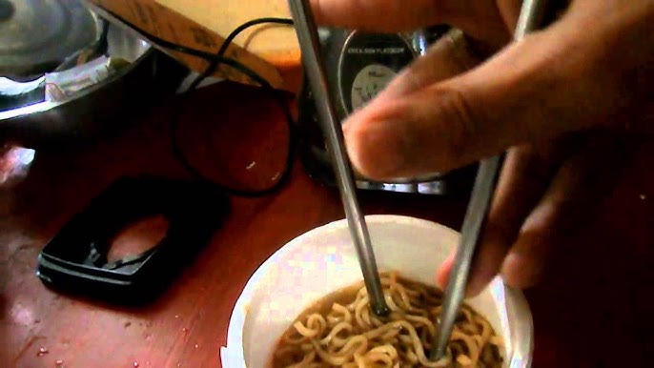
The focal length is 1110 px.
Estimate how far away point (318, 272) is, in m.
0.56
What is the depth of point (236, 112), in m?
0.75
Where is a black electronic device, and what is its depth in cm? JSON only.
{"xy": [111, 217], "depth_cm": 66.2}
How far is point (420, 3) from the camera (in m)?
0.50
